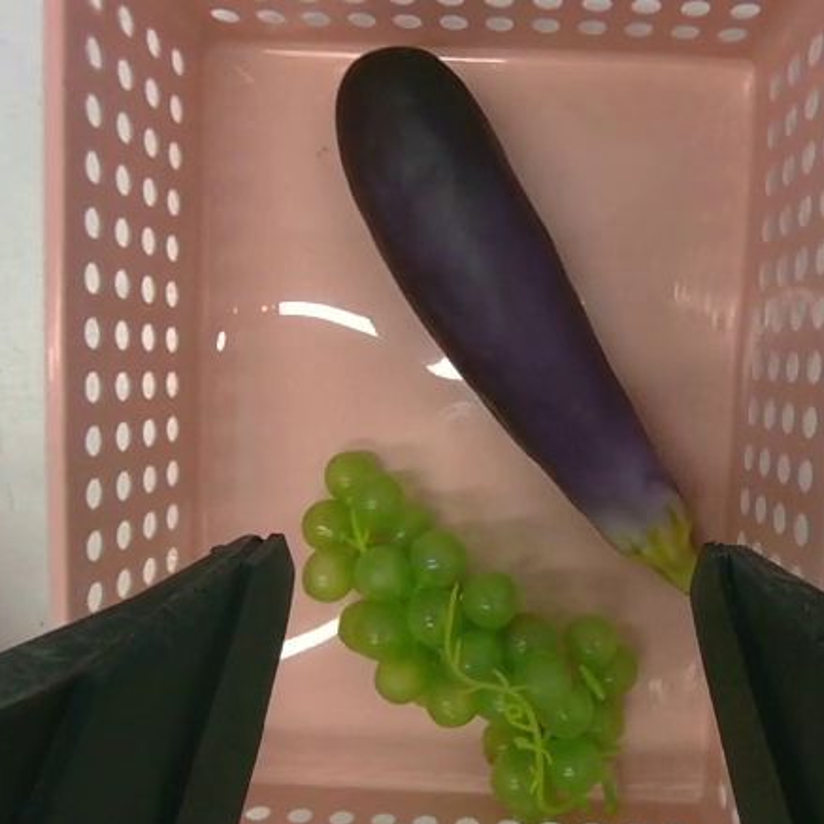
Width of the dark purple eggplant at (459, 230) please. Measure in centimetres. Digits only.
4.4
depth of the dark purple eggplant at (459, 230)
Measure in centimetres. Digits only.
24.6
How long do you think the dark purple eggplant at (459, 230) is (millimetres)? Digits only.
181
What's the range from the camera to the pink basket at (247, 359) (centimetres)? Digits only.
28.9
